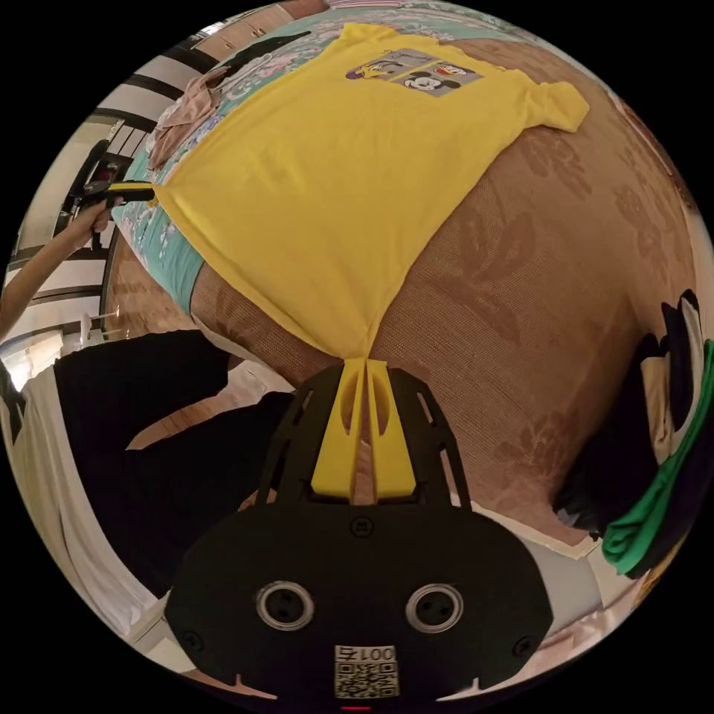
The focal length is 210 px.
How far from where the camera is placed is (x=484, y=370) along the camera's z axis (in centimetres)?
18.1
